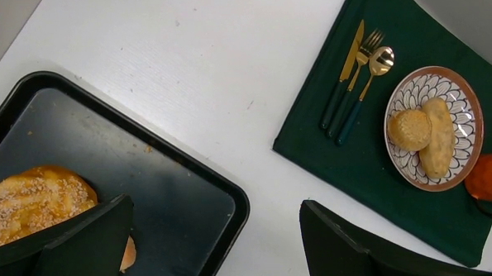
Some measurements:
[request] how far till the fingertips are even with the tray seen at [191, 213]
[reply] About 16.1 cm
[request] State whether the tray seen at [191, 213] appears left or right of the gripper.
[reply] Left
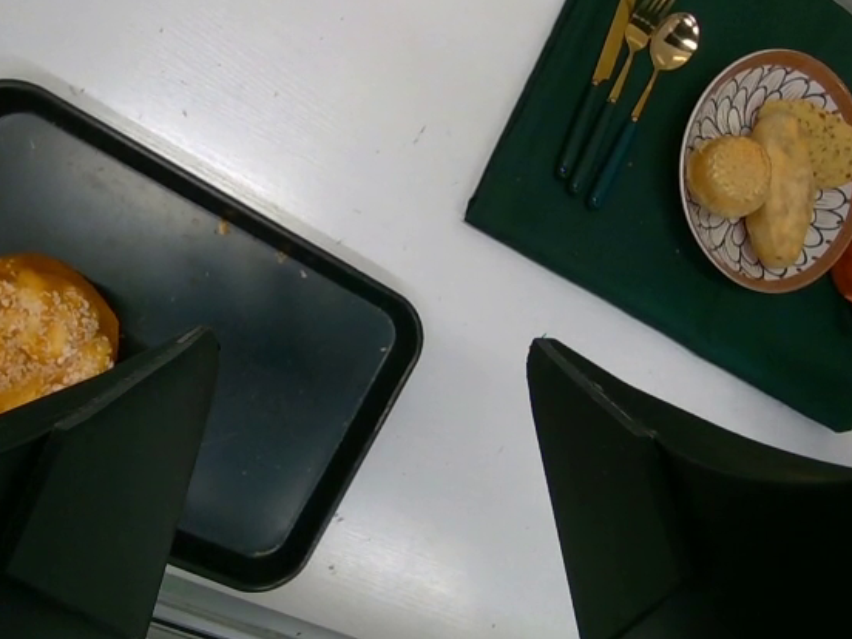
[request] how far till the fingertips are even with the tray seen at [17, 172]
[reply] About 21.6 cm
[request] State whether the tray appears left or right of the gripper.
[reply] Left
